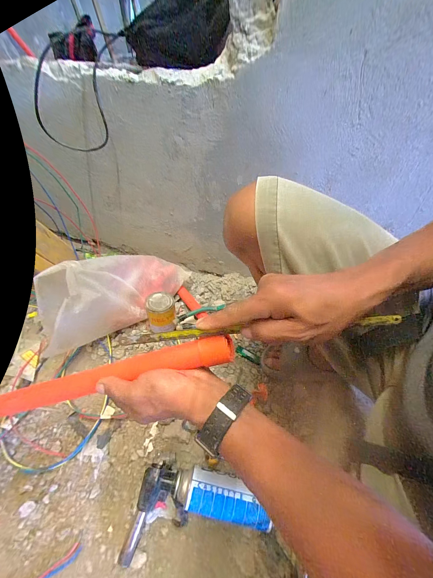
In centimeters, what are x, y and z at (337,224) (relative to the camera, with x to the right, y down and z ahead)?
(15.7, -8.3, 30.7)

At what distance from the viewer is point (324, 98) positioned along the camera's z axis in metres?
0.425

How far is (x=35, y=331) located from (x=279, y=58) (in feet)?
3.022

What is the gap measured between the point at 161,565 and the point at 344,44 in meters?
0.901

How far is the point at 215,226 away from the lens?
0.698m

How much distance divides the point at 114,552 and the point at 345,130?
0.854m

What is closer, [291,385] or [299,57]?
[299,57]

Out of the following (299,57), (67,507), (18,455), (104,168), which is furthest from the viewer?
(104,168)

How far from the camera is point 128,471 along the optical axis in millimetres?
492

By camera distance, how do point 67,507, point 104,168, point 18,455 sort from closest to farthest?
point 67,507 < point 18,455 < point 104,168

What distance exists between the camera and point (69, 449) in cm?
51.5

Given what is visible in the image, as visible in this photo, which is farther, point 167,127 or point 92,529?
point 167,127

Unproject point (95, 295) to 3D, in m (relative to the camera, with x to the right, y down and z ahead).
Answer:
(-0.294, 0.017, 0.576)

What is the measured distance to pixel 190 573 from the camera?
40.0 cm

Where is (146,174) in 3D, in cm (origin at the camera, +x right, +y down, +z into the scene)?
(-19.7, -32.2, 66.8)

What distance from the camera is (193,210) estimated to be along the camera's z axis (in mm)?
691

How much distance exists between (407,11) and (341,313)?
1.464ft

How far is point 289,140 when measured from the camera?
482 mm

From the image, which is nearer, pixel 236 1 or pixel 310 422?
pixel 236 1

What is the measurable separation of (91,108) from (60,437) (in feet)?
2.596

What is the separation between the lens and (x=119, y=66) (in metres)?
0.570

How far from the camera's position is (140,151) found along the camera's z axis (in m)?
0.631

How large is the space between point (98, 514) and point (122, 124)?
85.1 centimetres
